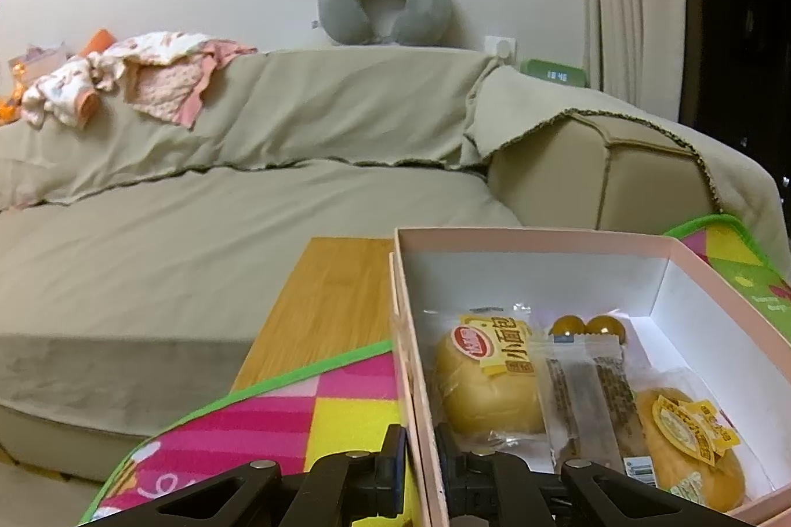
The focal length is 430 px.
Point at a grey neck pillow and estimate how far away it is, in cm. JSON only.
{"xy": [422, 20], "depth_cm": 85.4}
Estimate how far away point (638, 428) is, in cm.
16.0
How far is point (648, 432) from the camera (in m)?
0.162
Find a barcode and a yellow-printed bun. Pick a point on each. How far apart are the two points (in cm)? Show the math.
Barcode: at (638, 462), depth ≈ 14.8 cm
Yellow-printed bun: at (480, 405), depth ≈ 17.9 cm
Difference in the image plane ≈ 6.3 cm
Depth difference = 17.9 − 14.8 = 3.1 cm
Distance = √(difference in the image plane² + depth difference²) = √(6.3² + 3.1²) = 7.0 cm
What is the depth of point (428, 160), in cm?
91.9
